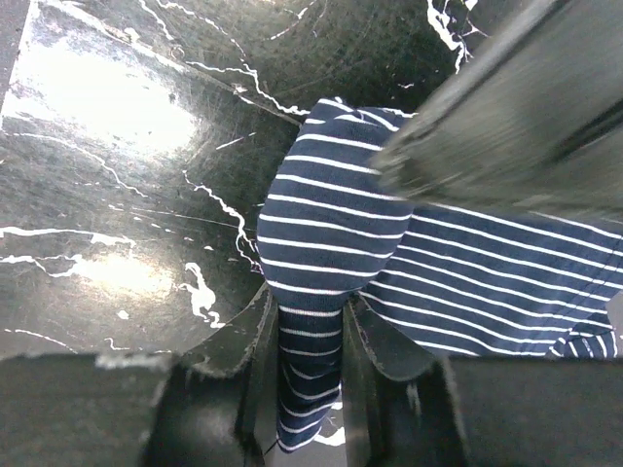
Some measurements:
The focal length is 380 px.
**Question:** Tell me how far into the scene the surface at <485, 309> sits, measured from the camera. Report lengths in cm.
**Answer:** 15.0

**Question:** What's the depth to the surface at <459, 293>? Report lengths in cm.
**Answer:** 14.8

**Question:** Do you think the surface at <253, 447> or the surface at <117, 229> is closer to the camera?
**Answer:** surface at <253, 447>

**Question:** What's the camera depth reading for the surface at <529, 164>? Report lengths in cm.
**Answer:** 7.1

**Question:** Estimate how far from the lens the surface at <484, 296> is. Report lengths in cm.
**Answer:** 14.9

